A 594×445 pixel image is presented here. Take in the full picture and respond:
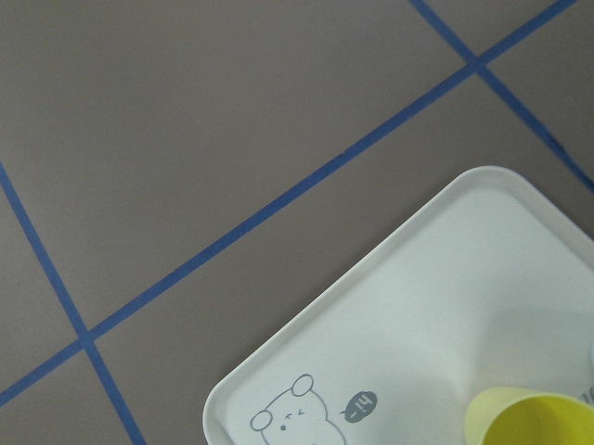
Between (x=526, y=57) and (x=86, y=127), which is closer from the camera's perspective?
(x=526, y=57)

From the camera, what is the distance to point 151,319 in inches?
13.58

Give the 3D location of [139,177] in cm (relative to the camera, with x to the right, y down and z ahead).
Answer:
(-13.5, -4.1, 36.8)

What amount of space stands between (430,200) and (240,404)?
0.207 m

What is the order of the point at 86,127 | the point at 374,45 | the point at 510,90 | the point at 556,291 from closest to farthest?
the point at 556,291 → the point at 510,90 → the point at 374,45 → the point at 86,127

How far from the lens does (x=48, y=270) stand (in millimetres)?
368

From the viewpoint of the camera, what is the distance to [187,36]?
384 millimetres

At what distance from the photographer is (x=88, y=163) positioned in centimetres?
37.9

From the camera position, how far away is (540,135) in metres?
0.319

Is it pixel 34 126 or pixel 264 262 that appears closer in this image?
pixel 264 262

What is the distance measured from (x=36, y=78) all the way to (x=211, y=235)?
23.4 centimetres

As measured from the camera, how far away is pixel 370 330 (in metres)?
0.314

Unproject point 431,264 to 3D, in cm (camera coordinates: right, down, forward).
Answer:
(9.7, 2.9, 31.5)

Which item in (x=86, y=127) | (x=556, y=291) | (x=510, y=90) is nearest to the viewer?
(x=556, y=291)

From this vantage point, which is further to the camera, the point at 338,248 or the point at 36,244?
the point at 36,244

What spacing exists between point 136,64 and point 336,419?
0.341 metres

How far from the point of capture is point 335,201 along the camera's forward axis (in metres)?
0.337

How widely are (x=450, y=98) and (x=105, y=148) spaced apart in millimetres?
292

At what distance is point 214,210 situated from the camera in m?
0.352

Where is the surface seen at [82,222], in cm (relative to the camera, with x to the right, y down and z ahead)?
(-18.5, -0.2, 37.0)

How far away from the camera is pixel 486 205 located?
315 millimetres

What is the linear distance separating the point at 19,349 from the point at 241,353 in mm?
192

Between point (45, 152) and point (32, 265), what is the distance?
0.334 feet
